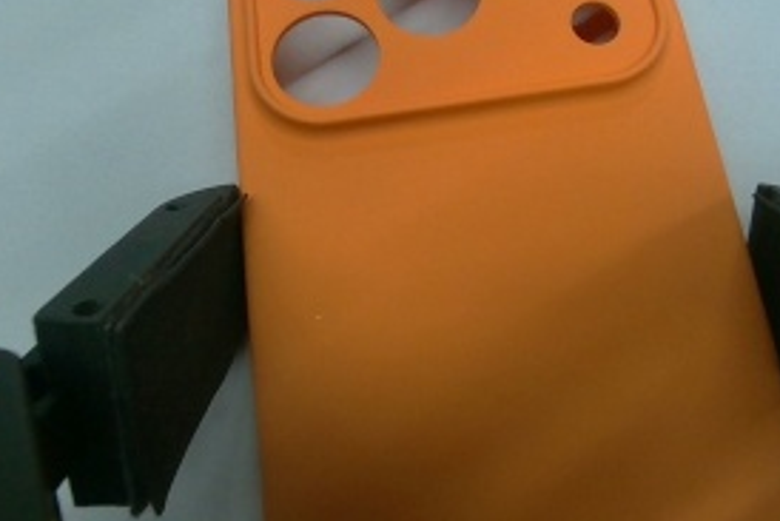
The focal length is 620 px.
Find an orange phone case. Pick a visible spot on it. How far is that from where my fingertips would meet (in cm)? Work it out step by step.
Where the fingertips would meet: at (480, 223), depth ≈ 11.4 cm
Orange phone case: at (516, 368), depth ≈ 8.2 cm
Ahead = object depth - fingertip depth = 8.2 - 11.4 = -3.2 cm
Right of the fingertips ≈ 0.2 cm
Down from the fingertips ≈ 1.7 cm
Distance = √(ahead² + right² + down²) = √((-3.2)² + 0.2² + 1.7²) = 3.6 cm
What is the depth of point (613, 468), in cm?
8.0
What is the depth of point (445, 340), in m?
0.08
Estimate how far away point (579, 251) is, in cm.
8.3
